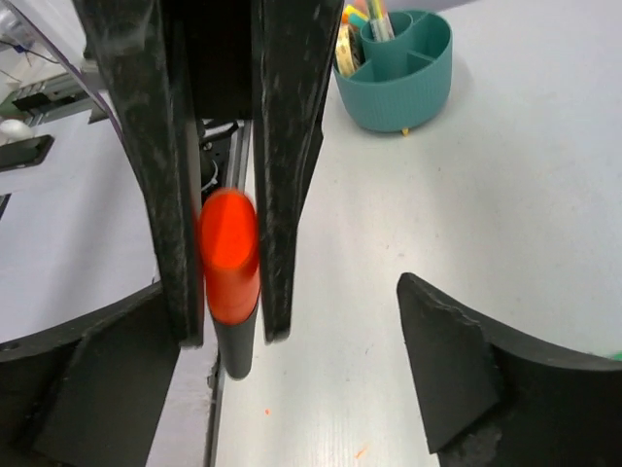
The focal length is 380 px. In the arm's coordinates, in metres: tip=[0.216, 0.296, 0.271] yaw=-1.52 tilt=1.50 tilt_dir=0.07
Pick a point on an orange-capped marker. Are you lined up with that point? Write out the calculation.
Orange-capped marker: at (229, 231)
Going straight down, the gripper lands at: (295, 281)
Error right in the image ~ 0.001 m
Error up in the image ~ -0.016 m (as if seen from straight overhead; perspective puts the point's pixel above the landing spot)
Image right, in the arm's axes = (cos(yaw), sin(yaw)) = (cos(-1.52), sin(-1.52)) = (0.051, -0.999)
Image up, in the arm's axes = (-sin(yaw), cos(yaw)) = (0.999, 0.051)
Move = error right * image right + error up * image up = 0.001 * (0.051, -0.999) + (-0.016) * (0.999, 0.051) = (-0.016, -0.002) m
Target = tip + move = (0.216, 0.296) + (-0.016, -0.002) = (0.200, 0.294) m
Length of the move = sqrt((-0.016)**2 + (-0.002)**2) = 0.016 m
Lined up (within 0.02 m)? 0.016 < 0.02, so yes
